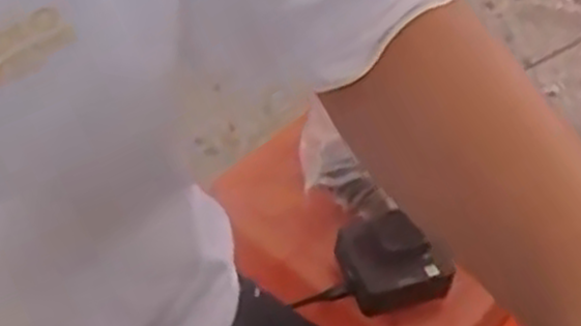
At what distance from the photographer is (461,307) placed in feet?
2.270

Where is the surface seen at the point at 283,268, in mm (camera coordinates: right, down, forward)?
(-7, 93, 727)

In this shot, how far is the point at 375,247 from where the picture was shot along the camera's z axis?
2.253ft

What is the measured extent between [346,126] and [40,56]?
0.154 m

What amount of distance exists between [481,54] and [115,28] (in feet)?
0.469

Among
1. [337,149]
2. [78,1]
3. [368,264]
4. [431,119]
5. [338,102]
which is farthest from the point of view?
[337,149]

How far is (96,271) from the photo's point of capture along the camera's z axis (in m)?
0.372

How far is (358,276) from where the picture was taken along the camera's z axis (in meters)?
0.682

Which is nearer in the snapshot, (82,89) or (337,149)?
(82,89)

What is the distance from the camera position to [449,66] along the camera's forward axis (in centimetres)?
34.4

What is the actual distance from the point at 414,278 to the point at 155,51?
40.4cm

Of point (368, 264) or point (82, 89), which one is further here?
point (368, 264)

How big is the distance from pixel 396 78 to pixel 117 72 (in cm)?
12.5

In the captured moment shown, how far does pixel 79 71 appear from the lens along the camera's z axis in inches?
12.11

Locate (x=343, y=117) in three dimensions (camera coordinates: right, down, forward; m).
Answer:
(0.025, -0.022, 0.394)

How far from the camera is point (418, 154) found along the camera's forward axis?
1.155 feet

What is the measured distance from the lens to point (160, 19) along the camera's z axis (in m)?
0.320

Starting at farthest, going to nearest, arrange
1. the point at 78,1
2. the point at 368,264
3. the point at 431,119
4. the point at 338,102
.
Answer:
the point at 368,264 → the point at 338,102 → the point at 431,119 → the point at 78,1

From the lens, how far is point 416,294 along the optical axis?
684 millimetres

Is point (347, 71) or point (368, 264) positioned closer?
point (347, 71)

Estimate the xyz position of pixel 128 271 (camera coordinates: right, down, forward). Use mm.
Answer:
(-78, 52, 391)

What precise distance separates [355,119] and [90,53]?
0.134 m
